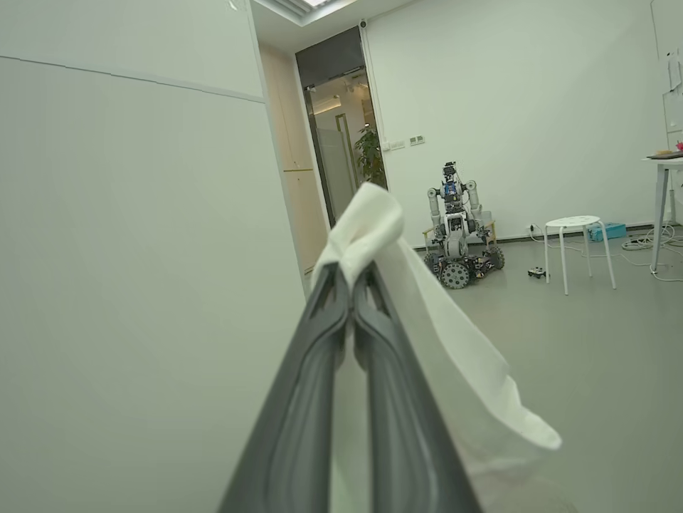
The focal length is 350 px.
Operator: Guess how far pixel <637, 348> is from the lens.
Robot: Approximately 5.3 ft.
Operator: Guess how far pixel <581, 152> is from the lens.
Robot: Approximately 10.8 ft.
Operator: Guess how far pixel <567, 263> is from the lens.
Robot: Approximately 9.5 ft.
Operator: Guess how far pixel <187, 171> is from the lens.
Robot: Approximately 2.8 ft.
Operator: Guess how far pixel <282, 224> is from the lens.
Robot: Approximately 3.8 ft.
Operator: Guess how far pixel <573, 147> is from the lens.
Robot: Approximately 10.8 ft.
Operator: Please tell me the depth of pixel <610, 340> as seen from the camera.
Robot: I'd estimate 5.6 ft.
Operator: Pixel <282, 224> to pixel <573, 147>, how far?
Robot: Best guess: 11.1 ft.
